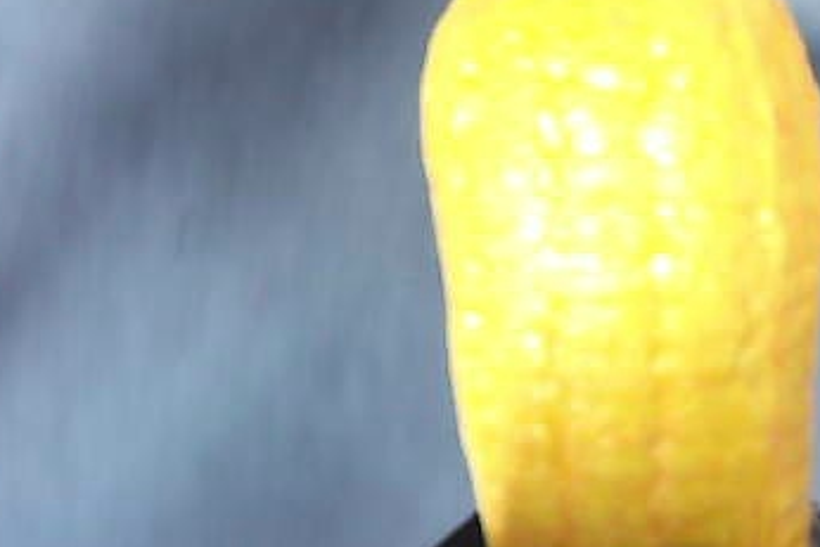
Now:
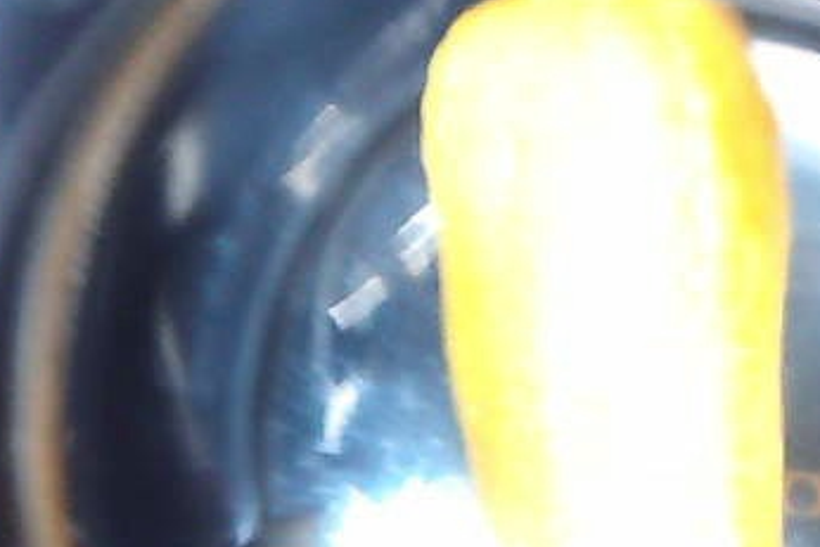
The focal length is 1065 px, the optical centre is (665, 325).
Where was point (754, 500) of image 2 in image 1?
moved
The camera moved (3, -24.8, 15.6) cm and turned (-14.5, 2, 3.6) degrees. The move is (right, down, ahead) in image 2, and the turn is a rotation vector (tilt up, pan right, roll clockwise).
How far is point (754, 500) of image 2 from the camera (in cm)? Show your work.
Match in image 1: it moved, so can't triangulate
Estimated depth: about 10.7 cm
